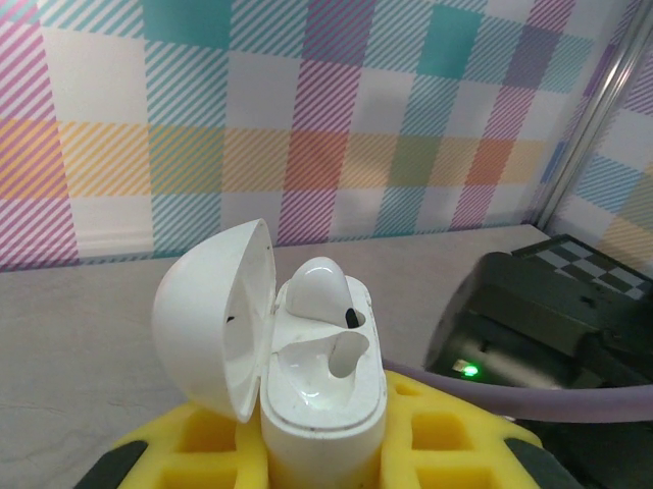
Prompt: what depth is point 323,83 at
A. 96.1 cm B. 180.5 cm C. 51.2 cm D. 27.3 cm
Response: C

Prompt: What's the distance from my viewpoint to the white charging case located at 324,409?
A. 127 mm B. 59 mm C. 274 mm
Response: B

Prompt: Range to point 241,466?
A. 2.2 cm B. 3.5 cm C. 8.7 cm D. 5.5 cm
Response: D

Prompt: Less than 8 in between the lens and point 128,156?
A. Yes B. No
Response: B

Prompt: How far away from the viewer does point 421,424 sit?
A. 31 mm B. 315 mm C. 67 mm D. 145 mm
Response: C

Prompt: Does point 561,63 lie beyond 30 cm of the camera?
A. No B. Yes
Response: B

